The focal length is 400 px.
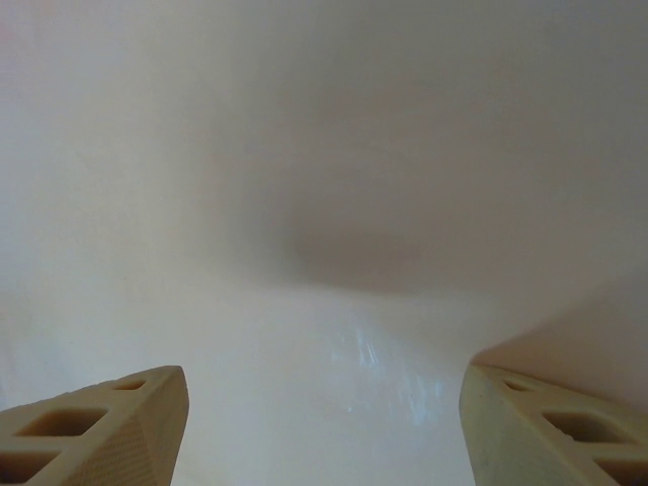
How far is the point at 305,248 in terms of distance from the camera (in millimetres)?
105

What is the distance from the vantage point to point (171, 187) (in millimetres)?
125

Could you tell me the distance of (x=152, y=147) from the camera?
124 mm

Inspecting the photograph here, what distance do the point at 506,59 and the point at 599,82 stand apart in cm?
1.5

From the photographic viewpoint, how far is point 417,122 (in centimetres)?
8.2

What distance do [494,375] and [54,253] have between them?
183 mm

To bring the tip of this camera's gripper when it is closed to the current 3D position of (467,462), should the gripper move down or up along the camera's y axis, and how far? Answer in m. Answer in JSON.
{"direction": "down", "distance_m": 0.022}

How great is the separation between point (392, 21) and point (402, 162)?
28 millimetres

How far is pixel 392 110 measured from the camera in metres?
0.083

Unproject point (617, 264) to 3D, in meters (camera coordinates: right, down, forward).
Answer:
(0.053, 0.004, 0.071)

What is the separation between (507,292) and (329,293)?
0.044m

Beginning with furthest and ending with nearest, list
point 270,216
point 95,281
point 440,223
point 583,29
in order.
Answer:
point 95,281 → point 270,216 → point 440,223 → point 583,29

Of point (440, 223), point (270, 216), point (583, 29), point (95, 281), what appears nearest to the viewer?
point (583, 29)

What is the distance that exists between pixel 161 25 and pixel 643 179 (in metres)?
0.116

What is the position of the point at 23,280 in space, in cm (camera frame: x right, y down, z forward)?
(-15.1, 2.1, 20.1)

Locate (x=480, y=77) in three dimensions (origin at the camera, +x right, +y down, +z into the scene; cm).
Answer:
(2.9, -3.0, 7.3)

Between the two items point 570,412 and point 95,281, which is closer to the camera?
point 570,412

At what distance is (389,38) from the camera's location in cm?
7.9

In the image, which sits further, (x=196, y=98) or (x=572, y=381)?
(x=196, y=98)

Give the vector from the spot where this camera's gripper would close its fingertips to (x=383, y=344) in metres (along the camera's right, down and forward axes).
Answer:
(0.015, -0.007, 0.008)

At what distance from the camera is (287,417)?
13.0cm

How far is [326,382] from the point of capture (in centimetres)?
11.6

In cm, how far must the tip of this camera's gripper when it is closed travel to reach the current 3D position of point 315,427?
4.0

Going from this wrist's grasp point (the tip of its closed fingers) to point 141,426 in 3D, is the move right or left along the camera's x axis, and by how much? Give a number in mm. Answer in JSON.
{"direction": "left", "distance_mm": 34}

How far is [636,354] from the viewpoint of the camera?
74 millimetres

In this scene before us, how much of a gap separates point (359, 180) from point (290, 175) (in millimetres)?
19
